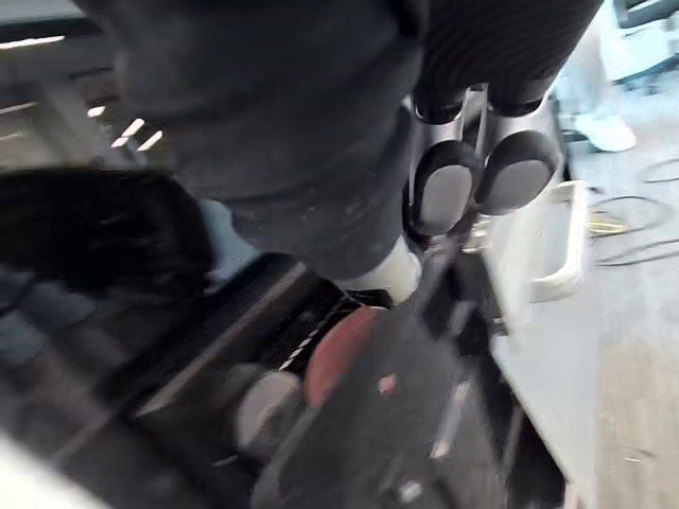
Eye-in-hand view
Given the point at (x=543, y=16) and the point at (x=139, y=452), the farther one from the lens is the point at (x=139, y=452).
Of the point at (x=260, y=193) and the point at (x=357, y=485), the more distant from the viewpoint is the point at (x=357, y=485).
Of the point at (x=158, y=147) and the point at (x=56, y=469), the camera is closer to the point at (x=56, y=469).
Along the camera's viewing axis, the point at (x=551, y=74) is 0.08 metres out.
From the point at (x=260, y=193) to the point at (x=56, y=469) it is 0.10 metres.
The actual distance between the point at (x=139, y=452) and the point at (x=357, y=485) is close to 0.07 metres.
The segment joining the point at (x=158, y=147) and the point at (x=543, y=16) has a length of 0.18 metres.
